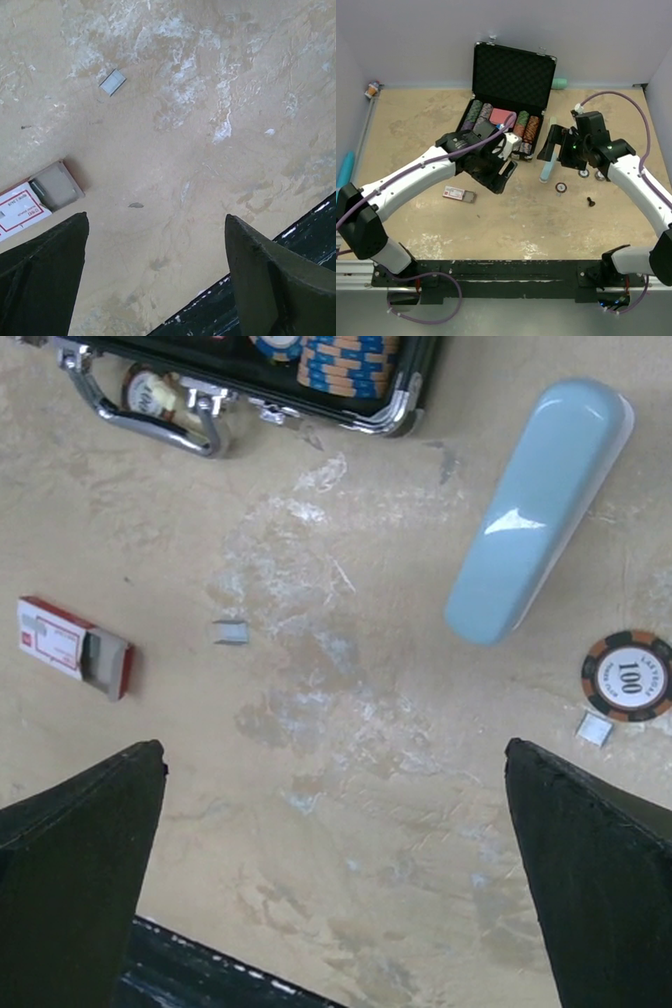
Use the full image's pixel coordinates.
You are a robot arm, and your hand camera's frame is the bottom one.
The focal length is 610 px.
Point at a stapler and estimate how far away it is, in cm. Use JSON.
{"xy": [537, 511], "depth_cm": 21.7}
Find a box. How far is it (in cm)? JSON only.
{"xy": [76, 647], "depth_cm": 41.2}
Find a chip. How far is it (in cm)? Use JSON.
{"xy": [632, 674], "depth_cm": 25.8}
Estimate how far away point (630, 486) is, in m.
0.243
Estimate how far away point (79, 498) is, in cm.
39.2
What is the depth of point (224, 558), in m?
0.348
